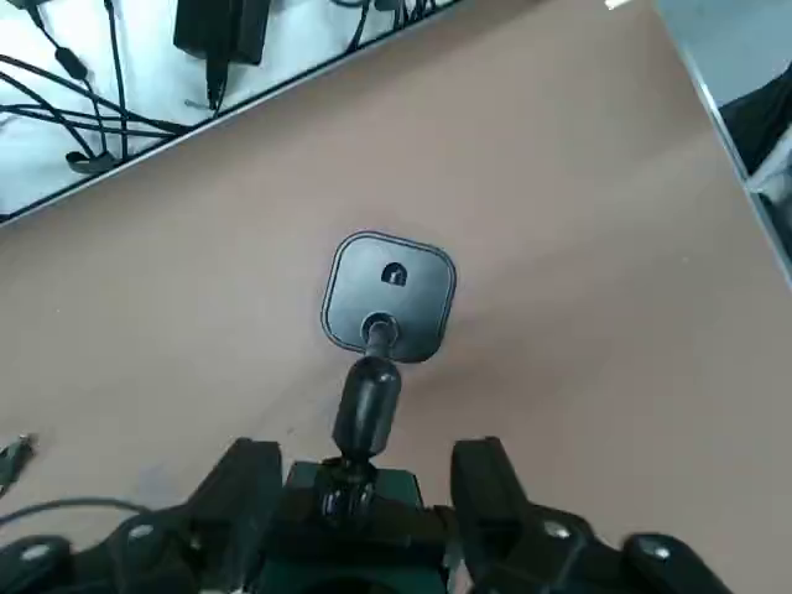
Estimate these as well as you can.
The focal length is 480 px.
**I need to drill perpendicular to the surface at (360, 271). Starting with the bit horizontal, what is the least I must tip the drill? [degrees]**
87 deg.

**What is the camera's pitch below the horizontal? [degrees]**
88 deg.

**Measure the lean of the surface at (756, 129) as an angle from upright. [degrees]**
75 deg.

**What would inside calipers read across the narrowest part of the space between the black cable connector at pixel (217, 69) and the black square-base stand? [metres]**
0.19 m.

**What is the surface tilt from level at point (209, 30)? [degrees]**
23 deg.

